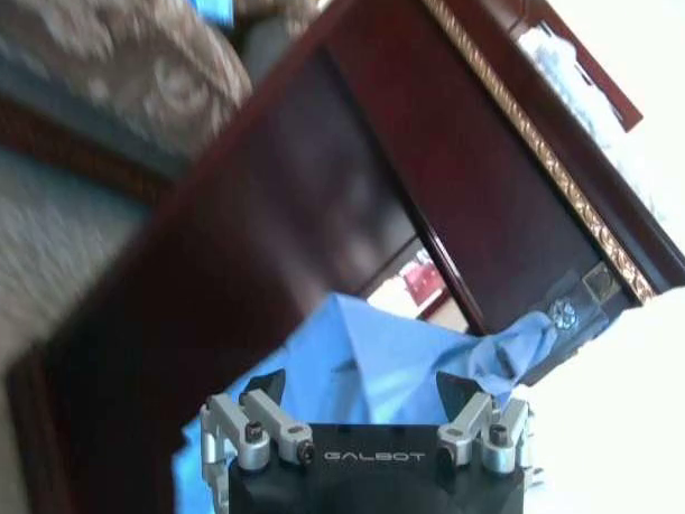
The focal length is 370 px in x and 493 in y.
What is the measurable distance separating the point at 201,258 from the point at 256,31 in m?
0.765

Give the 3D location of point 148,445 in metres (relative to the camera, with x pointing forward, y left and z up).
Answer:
(0.502, 0.269, -0.196)

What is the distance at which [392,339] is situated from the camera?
1.288 feet

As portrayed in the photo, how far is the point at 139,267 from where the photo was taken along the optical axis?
1.788ft

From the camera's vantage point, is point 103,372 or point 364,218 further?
point 103,372

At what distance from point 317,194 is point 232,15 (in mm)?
756

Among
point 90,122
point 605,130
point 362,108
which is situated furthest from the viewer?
point 90,122

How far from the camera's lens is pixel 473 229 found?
16.70 inches

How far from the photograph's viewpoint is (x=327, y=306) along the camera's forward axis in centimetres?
43.7

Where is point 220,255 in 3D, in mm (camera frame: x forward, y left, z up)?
(512, 171, 1)

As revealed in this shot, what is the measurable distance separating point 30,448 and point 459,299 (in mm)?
630

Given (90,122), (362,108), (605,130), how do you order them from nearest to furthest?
1. (605,130)
2. (362,108)
3. (90,122)

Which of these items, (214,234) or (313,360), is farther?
(214,234)

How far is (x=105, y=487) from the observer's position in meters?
0.509

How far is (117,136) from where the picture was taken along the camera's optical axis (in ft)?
2.819

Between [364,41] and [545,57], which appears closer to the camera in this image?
[545,57]

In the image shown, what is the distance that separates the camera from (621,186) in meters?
0.372

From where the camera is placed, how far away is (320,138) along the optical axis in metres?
0.498

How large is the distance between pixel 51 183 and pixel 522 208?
1.021 metres

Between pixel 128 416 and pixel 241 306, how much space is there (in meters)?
0.208

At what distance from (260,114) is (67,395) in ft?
1.426

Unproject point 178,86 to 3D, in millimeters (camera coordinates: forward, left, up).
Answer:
(785, 351, 274)

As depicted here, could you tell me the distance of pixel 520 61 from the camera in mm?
421
